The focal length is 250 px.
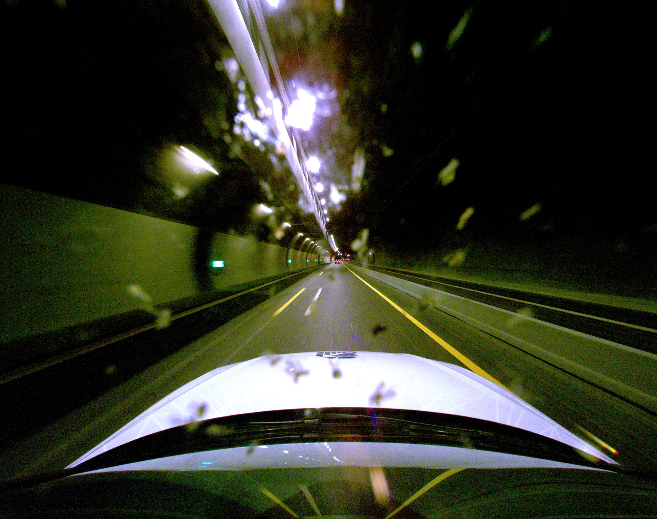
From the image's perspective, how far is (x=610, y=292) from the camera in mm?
9118

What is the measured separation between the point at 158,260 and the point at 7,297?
4.18m

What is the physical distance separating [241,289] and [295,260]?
25.0m

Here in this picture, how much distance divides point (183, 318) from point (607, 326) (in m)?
10.1

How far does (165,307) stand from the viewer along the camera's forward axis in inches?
313

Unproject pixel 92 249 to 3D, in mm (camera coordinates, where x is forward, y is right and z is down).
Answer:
(6477, -6332, -224)

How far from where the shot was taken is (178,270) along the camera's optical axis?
1002cm

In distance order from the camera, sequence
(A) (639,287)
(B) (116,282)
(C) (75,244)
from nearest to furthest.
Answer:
(C) (75,244), (B) (116,282), (A) (639,287)

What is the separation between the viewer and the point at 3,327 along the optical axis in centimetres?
461

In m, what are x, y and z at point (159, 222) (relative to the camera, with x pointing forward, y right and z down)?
(8.64, -6.11, -1.25)

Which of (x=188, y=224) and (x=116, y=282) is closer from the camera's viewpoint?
(x=116, y=282)

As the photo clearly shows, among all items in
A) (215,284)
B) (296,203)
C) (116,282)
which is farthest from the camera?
(296,203)

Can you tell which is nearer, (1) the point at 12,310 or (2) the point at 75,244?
(1) the point at 12,310

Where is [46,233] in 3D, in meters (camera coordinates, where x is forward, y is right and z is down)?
(5.42, -6.32, -0.54)

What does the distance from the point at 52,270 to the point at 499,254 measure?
64.9 feet

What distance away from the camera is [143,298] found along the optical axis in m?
7.97

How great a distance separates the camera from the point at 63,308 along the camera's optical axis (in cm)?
567

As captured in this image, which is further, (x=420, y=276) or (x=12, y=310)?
(x=420, y=276)

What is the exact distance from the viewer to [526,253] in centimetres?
1345

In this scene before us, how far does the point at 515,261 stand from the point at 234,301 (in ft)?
50.0

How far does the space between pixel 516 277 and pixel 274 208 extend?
16.1 meters

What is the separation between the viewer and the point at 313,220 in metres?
22.8

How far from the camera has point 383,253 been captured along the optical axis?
5531cm
